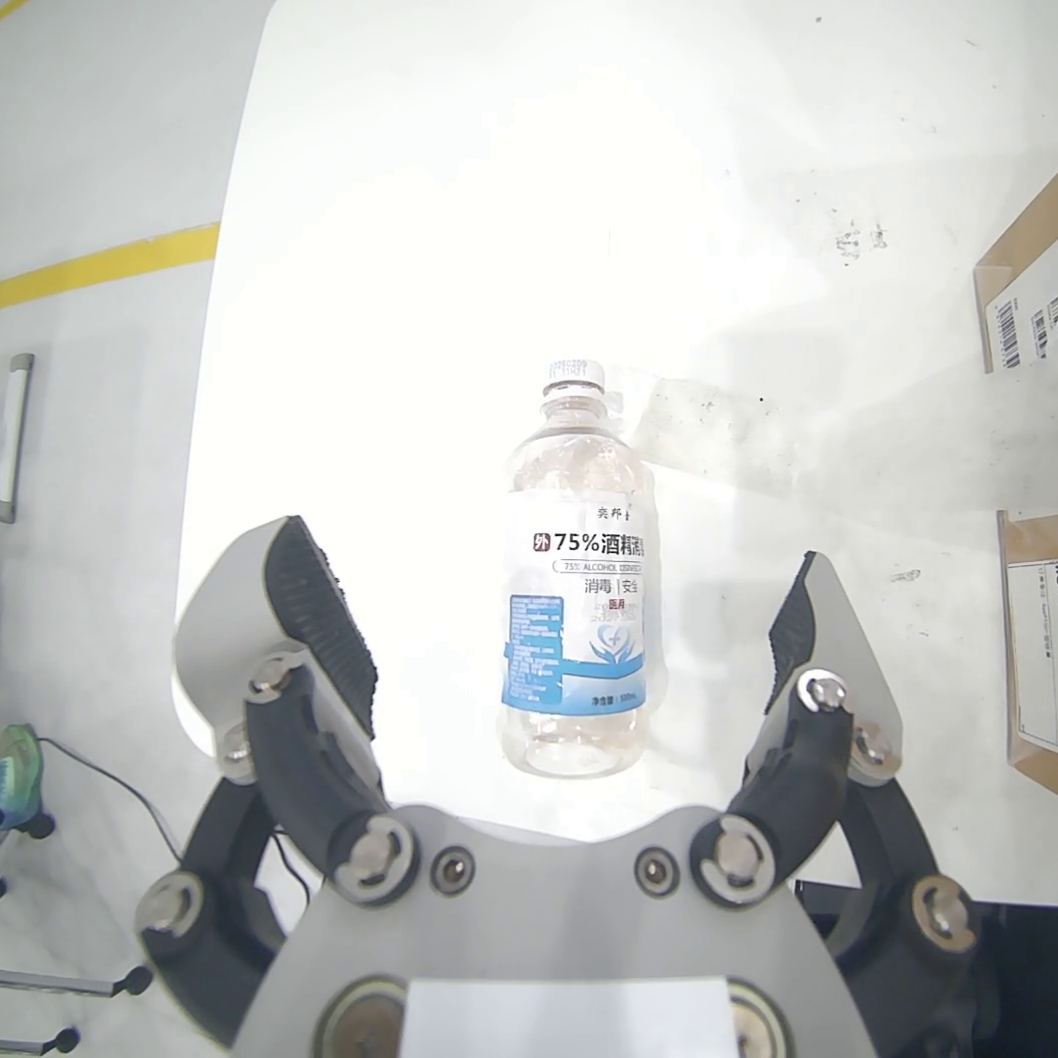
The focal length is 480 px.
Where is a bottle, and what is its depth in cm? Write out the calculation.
Pixel: (579, 593)
Endpoints: (579, 361), (584, 778)
Apparent size = √((584 - 579)² + (778 - 361)²) = 417 px
True size ≈ 17.7 cm
Depth = focal length × true size / apparent size = 480 × 17.7 / 417 = 20.4 cm
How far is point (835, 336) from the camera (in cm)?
23.0
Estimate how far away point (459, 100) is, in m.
0.29
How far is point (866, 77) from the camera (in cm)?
23.1
